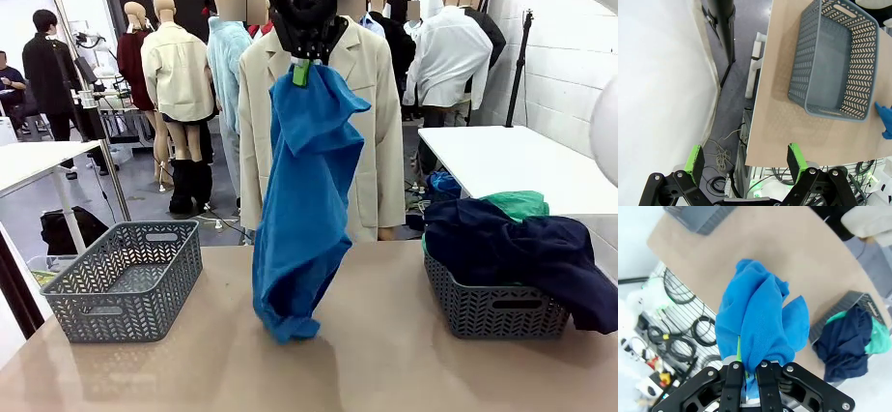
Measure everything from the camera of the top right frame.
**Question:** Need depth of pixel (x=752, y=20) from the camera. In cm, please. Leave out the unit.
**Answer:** 119.2

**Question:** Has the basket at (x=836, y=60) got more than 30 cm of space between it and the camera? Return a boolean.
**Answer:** True

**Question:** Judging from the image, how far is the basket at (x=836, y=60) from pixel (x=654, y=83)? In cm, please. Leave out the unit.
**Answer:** 54.4

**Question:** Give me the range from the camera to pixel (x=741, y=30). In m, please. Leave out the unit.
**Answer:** 1.200

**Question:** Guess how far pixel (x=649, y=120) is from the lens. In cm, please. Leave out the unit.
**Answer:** 33.4

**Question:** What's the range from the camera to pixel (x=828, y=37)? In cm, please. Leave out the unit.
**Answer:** 41.4

